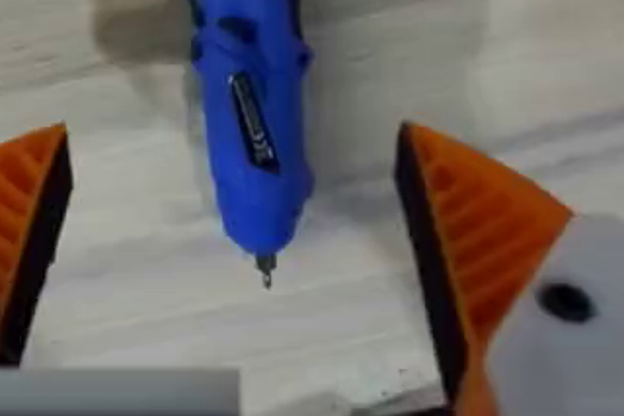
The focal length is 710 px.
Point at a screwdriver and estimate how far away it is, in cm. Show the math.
Location: (242, 61)
Edge pixels: (191, 52), (303, 41)
Apparent span = √((303 − 191)² + (52 − 41)²) = 113 px
Real span ≈ 5.0 cm
Depth = focal length × real span ÷ apparent span = 710 × 5.0 ÷ 113 = 31.4 cm
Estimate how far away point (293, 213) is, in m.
0.339
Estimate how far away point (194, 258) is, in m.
0.388
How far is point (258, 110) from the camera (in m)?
0.317
